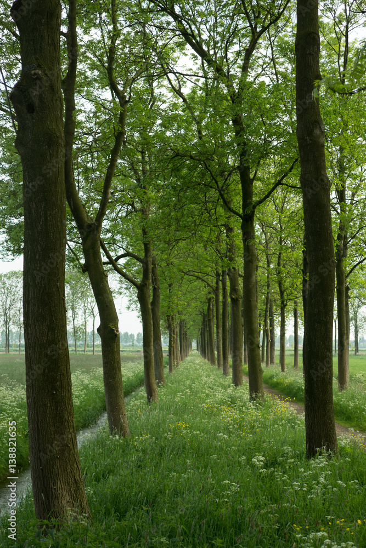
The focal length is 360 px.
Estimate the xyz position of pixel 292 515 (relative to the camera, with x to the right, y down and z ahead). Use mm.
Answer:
(1215, 2688, 4031)

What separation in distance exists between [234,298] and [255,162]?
18.5ft

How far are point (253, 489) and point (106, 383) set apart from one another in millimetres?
4420

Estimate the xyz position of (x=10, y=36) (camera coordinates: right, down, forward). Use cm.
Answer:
(-389, -535, 816)

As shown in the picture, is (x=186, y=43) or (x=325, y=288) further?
(x=186, y=43)

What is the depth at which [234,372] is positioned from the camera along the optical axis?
50.8 feet

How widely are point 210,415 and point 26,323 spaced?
272 inches

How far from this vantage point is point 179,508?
401cm

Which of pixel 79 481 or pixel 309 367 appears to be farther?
pixel 309 367

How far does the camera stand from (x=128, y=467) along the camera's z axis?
6.04 metres

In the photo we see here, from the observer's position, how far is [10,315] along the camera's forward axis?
5328cm

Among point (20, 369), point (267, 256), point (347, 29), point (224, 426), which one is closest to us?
point (224, 426)

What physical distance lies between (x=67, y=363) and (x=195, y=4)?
10.8 m

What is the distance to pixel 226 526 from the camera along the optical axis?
3.86 metres

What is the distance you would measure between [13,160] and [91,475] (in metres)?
9.78

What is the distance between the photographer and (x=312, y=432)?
6027 mm

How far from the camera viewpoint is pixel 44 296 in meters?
4.01

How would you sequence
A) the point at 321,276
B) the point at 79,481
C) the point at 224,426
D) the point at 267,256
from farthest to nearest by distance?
the point at 267,256 → the point at 224,426 → the point at 321,276 → the point at 79,481

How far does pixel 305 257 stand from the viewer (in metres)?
15.9

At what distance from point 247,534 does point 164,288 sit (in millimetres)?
20010

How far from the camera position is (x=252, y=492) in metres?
4.61

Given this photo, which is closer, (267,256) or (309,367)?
(309,367)

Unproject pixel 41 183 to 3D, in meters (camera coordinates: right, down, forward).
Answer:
(-1.59, -1.02, 4.09)
